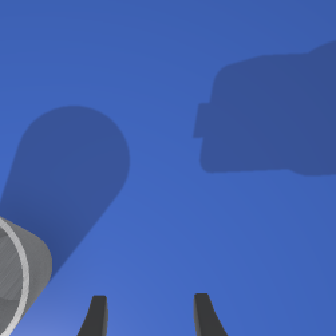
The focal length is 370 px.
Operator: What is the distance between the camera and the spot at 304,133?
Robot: 312 millimetres.
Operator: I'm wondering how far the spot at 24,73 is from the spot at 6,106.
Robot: 31 millimetres.
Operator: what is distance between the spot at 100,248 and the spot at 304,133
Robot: 186 millimetres.
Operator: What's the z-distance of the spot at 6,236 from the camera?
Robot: 270 millimetres.
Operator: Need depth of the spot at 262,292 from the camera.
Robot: 285 millimetres.
